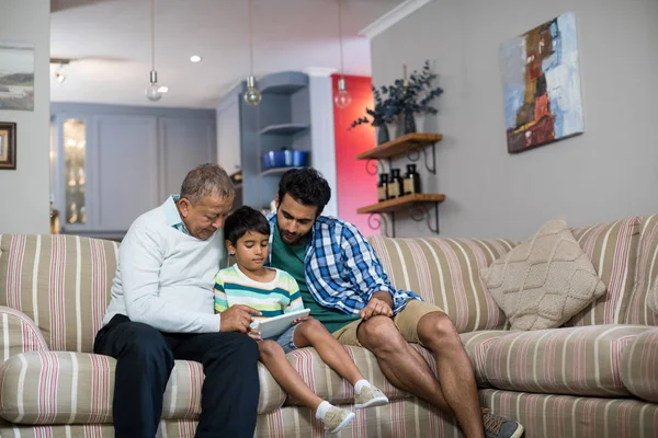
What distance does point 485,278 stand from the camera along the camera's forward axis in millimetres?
3391

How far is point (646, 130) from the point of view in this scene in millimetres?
3605

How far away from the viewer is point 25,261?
9.16 ft

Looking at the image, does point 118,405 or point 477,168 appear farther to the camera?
point 477,168

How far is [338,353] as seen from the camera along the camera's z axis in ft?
8.20

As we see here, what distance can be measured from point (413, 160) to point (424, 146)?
0.58 feet

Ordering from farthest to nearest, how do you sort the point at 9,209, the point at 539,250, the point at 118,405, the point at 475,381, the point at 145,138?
the point at 145,138, the point at 9,209, the point at 539,250, the point at 475,381, the point at 118,405

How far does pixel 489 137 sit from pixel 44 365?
124 inches

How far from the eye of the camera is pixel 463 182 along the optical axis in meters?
4.92

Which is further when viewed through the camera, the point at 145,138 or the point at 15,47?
the point at 145,138

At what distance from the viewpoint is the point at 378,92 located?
5691 millimetres

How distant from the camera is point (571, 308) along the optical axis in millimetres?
2982

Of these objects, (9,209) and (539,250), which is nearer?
(539,250)

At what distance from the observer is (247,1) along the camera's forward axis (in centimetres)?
544

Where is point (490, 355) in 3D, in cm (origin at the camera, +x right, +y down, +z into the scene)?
(54, 46, 269)

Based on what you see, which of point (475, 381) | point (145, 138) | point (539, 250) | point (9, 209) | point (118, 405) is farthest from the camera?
point (145, 138)

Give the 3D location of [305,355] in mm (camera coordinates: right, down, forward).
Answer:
(-74, 430, 2523)

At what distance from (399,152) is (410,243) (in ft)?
7.24

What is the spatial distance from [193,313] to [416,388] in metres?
0.75

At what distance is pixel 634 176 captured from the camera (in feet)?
12.0

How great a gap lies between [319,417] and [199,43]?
458 cm

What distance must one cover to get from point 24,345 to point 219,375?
0.60m

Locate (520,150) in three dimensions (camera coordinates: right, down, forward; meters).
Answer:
(1.04, -0.37, 4.36)
